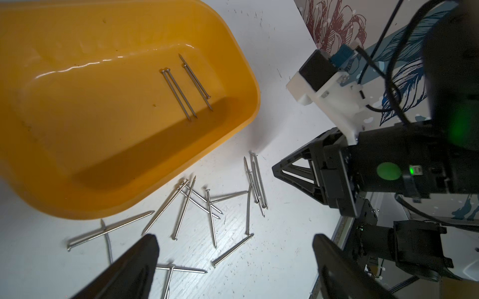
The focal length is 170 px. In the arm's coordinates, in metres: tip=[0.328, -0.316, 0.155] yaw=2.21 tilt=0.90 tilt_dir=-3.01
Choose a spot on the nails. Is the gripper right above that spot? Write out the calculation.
Nails: pixel (185, 206)
Where the gripper would land: (178, 218)
Offset right in the picture ≈ 0.007 m
Offset up in the picture ≈ 0.012 m
Picture right, in the arm's axes = (cos(yaw), sin(yaw)) = (cos(2.21), sin(2.21)) = (-0.597, 0.803)
Picture up, in the arm's axes = (-sin(yaw), cos(yaw)) = (-0.803, -0.597)
Move = offset right * picture right + offset up * picture up = 0.007 * (-0.597, 0.803) + 0.012 * (-0.803, -0.597) = (-0.014, -0.002) m
Target = tip + move = (0.328, -0.316) + (-0.014, -0.002) = (0.314, -0.318) m
Distance to move = sqrt((-0.014)^2 + (-0.002)^2) = 0.014 m
Lined up (within 0.02 m)? 0.014 < 0.02, so yes
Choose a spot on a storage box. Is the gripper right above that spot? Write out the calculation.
Storage box: pixel (78, 134)
Where the gripper would land: (178, 218)
Offset right in the picture ≈ -0.109 m
Offset up in the picture ≈ 0.082 m
Picture right, in the arm's axes = (cos(yaw), sin(yaw)) = (cos(2.21), sin(2.21)) = (-0.597, 0.803)
Picture up, in the arm's axes = (-sin(yaw), cos(yaw)) = (-0.803, -0.597)
Move = offset right * picture right + offset up * picture up = -0.109 * (-0.597, 0.803) + 0.082 * (-0.803, -0.597) = (-0.001, -0.136) m
Target = tip + move = (0.328, -0.316) + (-0.001, -0.136) = (0.327, -0.452) m
Distance to move = sqrt((-0.001)^2 + (-0.136)^2) = 0.136 m
Lined up (within 0.02 m)? 0.136 >= 0.02, so no
